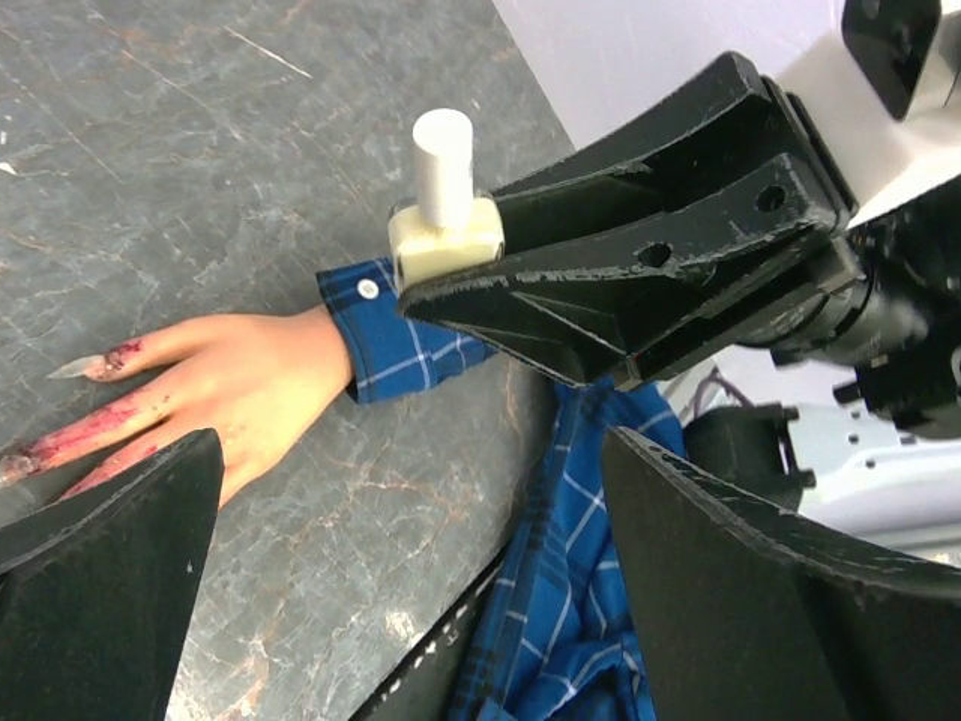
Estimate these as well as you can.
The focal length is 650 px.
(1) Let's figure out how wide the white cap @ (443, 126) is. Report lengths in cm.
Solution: Approx. 1.5cm
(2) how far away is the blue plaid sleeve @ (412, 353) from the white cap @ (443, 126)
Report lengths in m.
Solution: Approx. 0.225m
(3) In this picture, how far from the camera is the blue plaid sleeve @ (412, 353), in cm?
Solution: Approx. 38.6cm
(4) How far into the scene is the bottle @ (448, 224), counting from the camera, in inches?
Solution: Approx. 7.5in
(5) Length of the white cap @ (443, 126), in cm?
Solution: Approx. 3.3cm
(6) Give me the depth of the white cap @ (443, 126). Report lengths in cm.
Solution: Approx. 16.8cm
